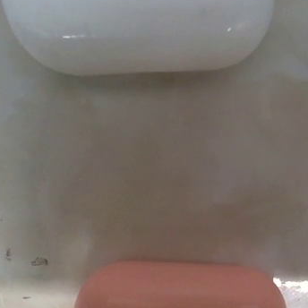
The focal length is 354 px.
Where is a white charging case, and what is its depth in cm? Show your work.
Position in the image: (136, 24)
Endpoints: (11, 27), (267, 27)
Span in the image = 267 − 11 = 256 px
Physical span ≈ 5.6 cm
Distance = focal length × physical span ÷ span in the image = 354 × 5.6 ÷ 256 = 7.7 cm
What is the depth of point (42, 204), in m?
0.10
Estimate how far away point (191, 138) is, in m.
0.10
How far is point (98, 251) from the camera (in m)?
0.11
